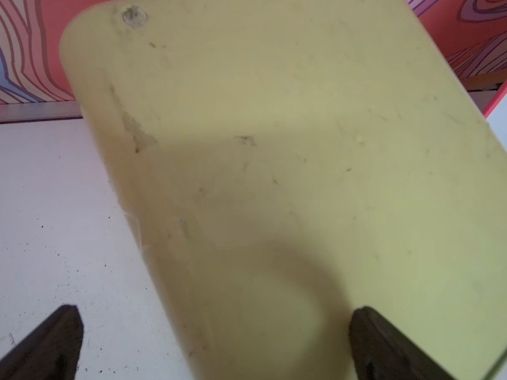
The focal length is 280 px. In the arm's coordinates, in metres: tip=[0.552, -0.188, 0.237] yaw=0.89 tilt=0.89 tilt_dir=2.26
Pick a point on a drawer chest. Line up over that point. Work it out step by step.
Drawer chest: at (296, 137)
Where the gripper would land: (222, 322)
Gap right in the picture ≈ 0.028 m
Gap up in the picture ≈ 0.062 m
Picture right, in the arm's axes = (cos(yaw), sin(yaw)) = (cos(0.89), sin(0.89)) = (0.629, 0.777)
Picture up, in the arm's axes = (-sin(yaw), cos(yaw)) = (-0.777, 0.629)
Move = gap right · picture right + gap up · picture up = 0.028 · (0.629, 0.777) + 0.062 · (-0.777, 0.629) = (-0.031, 0.061) m
Target = tip + move = (0.552, -0.188) + (-0.031, 0.061) = (0.521, -0.127) m
Distance to move = √((-0.031)² + 0.061²) = 0.068 m
Lined up before moving (within 0.02 m)? 0.068 ≥ 0.02, so no
